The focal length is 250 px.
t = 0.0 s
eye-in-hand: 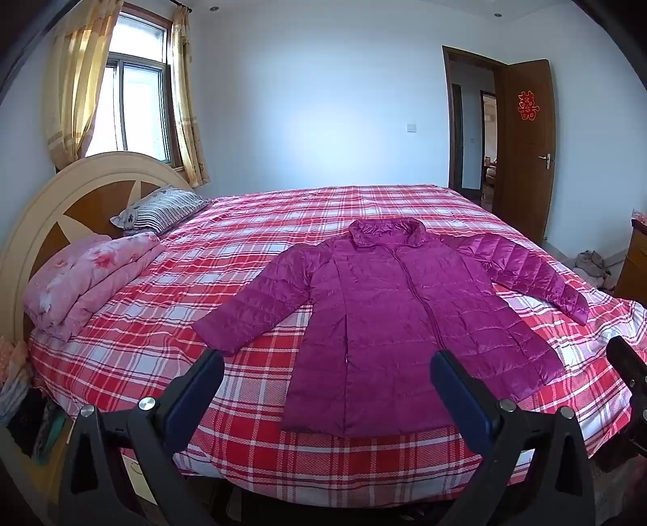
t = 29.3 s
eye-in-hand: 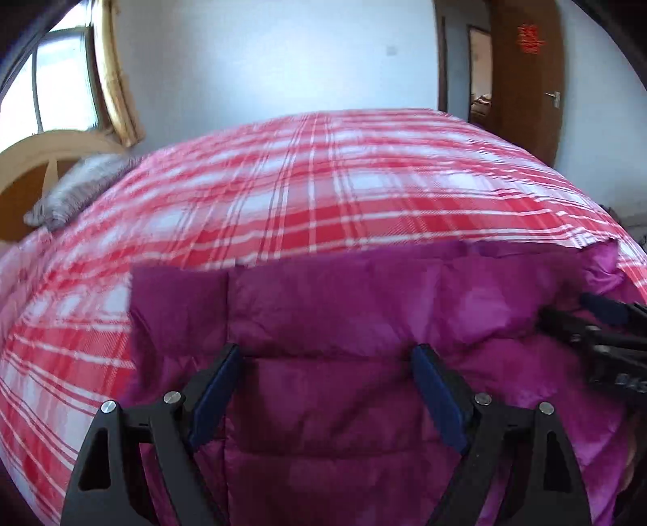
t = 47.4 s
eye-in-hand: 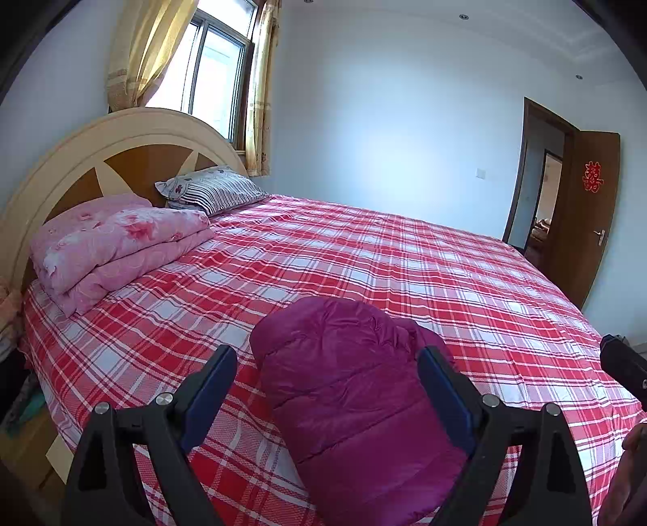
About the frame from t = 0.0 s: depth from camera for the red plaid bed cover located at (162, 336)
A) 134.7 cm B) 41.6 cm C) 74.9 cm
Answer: B
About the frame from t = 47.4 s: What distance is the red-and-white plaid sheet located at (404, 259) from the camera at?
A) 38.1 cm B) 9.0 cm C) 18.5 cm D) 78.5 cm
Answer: D
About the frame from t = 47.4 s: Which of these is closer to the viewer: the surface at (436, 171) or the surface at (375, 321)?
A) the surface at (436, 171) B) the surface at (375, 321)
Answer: B
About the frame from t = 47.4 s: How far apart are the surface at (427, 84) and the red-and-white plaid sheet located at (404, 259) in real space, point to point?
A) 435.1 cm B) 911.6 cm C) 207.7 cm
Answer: C
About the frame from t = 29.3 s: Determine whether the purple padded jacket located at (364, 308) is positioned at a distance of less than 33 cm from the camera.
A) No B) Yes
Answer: B
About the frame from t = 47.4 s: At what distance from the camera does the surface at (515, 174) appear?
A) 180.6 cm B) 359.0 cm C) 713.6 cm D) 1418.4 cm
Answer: A
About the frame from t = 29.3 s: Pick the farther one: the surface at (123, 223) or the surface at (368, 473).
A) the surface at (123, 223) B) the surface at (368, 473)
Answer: A
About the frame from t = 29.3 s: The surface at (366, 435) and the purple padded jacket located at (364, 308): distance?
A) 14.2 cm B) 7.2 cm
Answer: B
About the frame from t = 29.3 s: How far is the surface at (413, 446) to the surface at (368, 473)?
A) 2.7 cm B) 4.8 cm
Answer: A
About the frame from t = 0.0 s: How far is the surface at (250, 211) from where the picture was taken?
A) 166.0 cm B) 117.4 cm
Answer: B
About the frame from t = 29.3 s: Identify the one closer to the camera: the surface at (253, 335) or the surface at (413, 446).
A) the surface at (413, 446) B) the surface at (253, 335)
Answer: A
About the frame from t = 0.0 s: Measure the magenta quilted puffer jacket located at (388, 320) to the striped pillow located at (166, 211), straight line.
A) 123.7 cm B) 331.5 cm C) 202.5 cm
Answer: A
